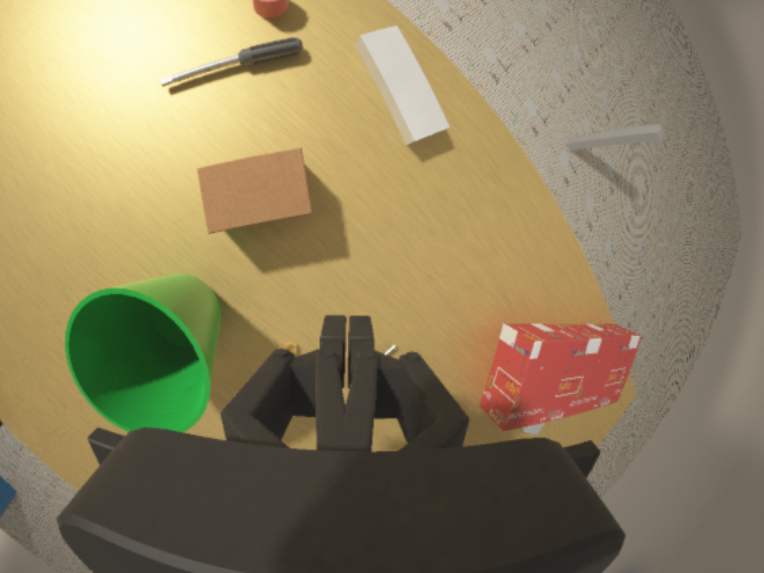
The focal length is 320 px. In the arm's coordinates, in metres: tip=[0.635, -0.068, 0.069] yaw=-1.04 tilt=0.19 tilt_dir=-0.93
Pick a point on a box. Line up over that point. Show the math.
Box: pixel (255, 190)
Where the gripper would land: (322, 283)
Gap right in the picture ≈ -0.047 m
Gap up in the picture ≈ 0.070 m
Picture right, in the arm's axes = (cos(yaw), sin(yaw)) = (cos(-1.04), sin(-1.04)) = (0.506, -0.862)
Picture up, in the arm's axes = (-sin(yaw), cos(yaw)) = (0.862, 0.506)
Move = gap right * picture right + gap up * picture up = -0.047 * (0.506, -0.862) + 0.070 * (0.862, 0.506) = (0.037, 0.076) m
Goal = tip + move = (0.635, -0.068) + (0.037, 0.076) = (0.672, 0.008) m
Length of the move = sqrt(0.037^2 + 0.076^2) = 0.085 m
Lined up before the move (within 0.02 m)? 0.085 >= 0.02, so no
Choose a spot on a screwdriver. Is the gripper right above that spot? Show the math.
Screwdriver: pixel (244, 58)
Where the gripper would land: (322, 283)
Gap right in the picture ≈ -0.063 m
Gap up in the picture ≈ 0.174 m
Picture right, in the arm's axes = (cos(yaw), sin(yaw)) = (cos(-1.04), sin(-1.04)) = (0.506, -0.862)
Picture up, in the arm's axes = (-sin(yaw), cos(yaw)) = (0.862, 0.506)
Move = gap right * picture right + gap up * picture up = -0.063 * (0.506, -0.862) + 0.174 * (0.862, 0.506) = (0.118, 0.142) m
Goal = tip + move = (0.635, -0.068) + (0.118, 0.142) = (0.753, 0.074) m
Length of the move = sqrt(0.118^2 + 0.142^2) = 0.185 m
Lined up (within 0.02 m)? 0.185 >= 0.02, so no
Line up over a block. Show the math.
Block: pixel (401, 84)
Where the gripper would land: (322, 283)
Gap right in the picture ≈ 0.056 m
Gap up in the picture ≈ 0.156 m
Picture right, in the arm's axes = (cos(yaw), sin(yaw)) = (cos(-1.04), sin(-1.04)) = (0.506, -0.862)
Picture up, in the arm's axes = (-sin(yaw), cos(yaw)) = (0.862, 0.506)
Move = gap right * picture right + gap up * picture up = 0.056 * (0.506, -0.862) + 0.156 * (0.862, 0.506) = (0.163, 0.031) m
Goal = tip + move = (0.635, -0.068) + (0.163, 0.031) = (0.798, -0.037) m
Length of the move = sqrt(0.163^2 + 0.031^2) = 0.166 m
Lined up before the move (within 0.02 m)? 0.166 >= 0.02, so no
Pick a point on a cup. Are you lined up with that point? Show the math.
Cup: pixel (146, 351)
Where the gripper would land: (322, 283)
Gap right in the picture ≈ -0.138 m
Gap up in the picture ≈ -0.044 m
Picture right, in the arm's axes = (cos(yaw), sin(yaw)) = (cos(-1.04), sin(-1.04)) = (0.506, -0.862)
Picture up, in the arm's axes = (-sin(yaw), cos(yaw)) = (0.862, 0.506)
Move = gap right * picture right + gap up * picture up = -0.138 * (0.506, -0.862) + (-0.044) * (0.862, 0.506) = (-0.108, 0.097) m
Goal = tip + move = (0.635, -0.068) + (-0.108, 0.097) = (0.527, 0.029) m
Length of the move = sqrt((-0.108)^2 + 0.097^2) = 0.145 m
Lined up (within 0.02 m)? 0.145 >= 0.02, so no
